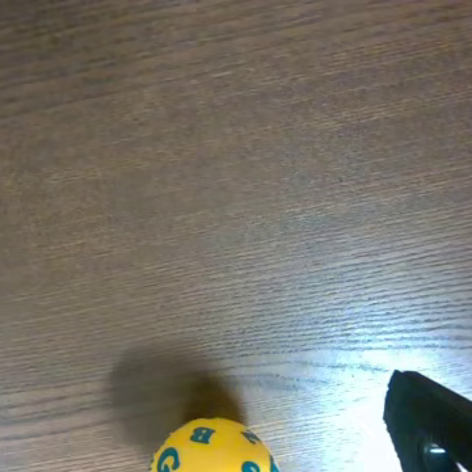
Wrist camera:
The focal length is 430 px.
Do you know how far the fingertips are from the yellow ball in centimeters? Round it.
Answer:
12
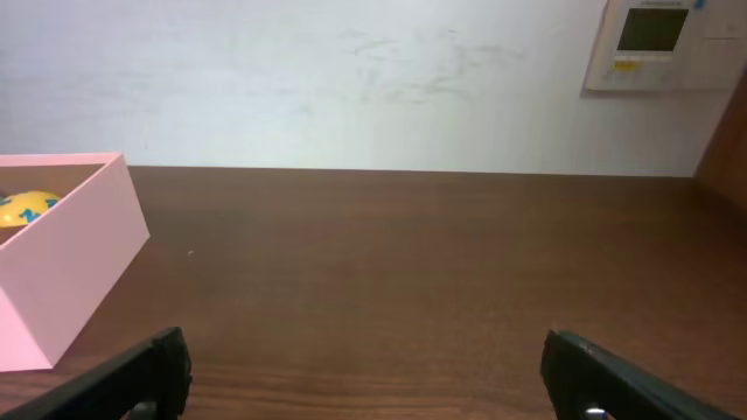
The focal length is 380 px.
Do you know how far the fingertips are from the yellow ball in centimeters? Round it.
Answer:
43
